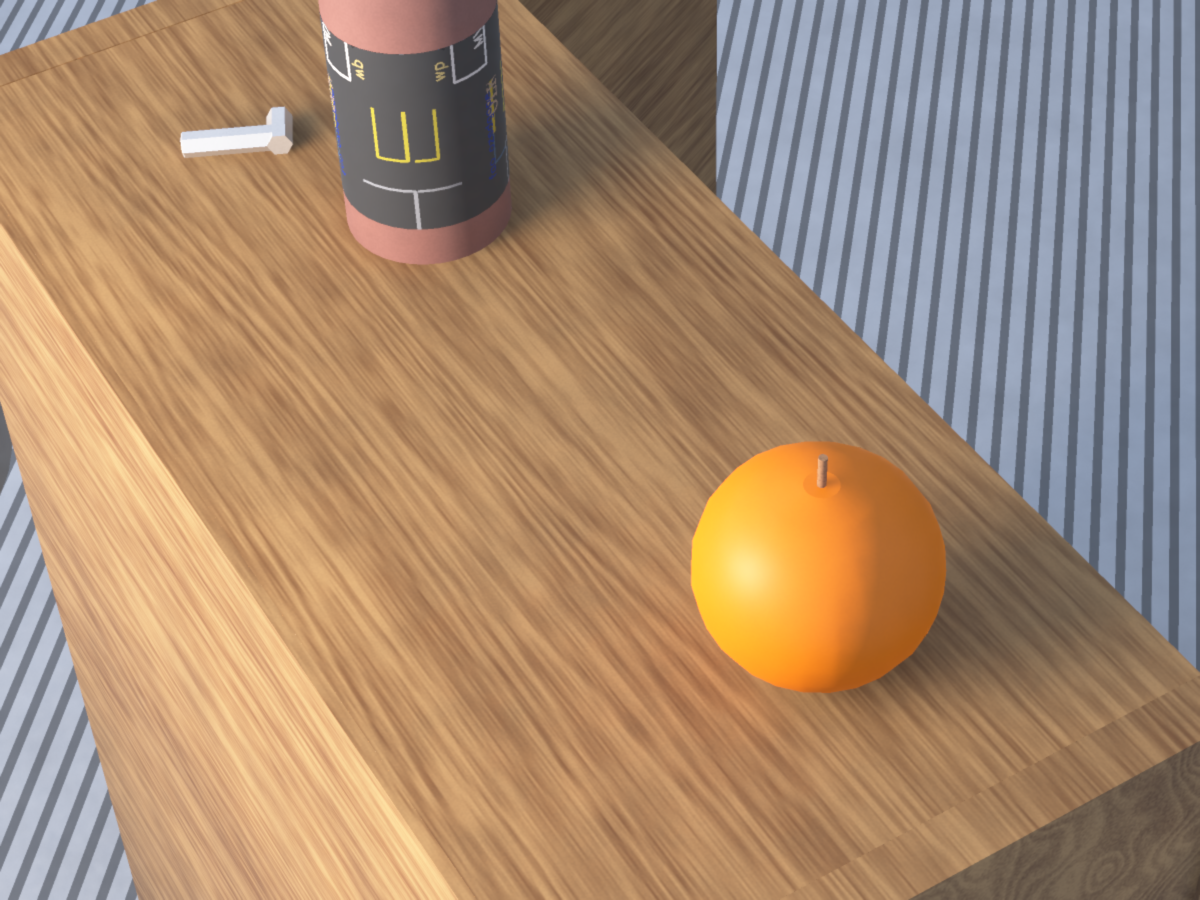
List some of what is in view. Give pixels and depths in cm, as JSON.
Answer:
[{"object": "hex key", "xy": [242, 137], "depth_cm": 86.4}]

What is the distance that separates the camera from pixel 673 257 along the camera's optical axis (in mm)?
824

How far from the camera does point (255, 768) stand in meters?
0.827

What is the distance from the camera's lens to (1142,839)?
0.696 metres

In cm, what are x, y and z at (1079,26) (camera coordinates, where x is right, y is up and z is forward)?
(40.7, 35.9, 212.8)

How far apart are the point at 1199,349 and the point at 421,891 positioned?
127.4 cm

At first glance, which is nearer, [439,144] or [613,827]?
[613,827]

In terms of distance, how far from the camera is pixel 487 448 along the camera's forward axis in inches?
30.07

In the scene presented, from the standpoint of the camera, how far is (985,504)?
74.1cm

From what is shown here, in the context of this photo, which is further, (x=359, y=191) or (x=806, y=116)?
(x=806, y=116)

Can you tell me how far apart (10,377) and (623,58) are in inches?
13.68

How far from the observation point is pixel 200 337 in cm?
80.3

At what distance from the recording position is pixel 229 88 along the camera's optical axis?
896 millimetres

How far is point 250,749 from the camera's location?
0.822 meters

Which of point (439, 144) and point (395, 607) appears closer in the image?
point (395, 607)

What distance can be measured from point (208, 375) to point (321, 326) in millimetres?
40

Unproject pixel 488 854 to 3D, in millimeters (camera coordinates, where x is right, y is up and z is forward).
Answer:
(-29, -106, 658)

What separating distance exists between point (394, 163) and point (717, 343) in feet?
0.385
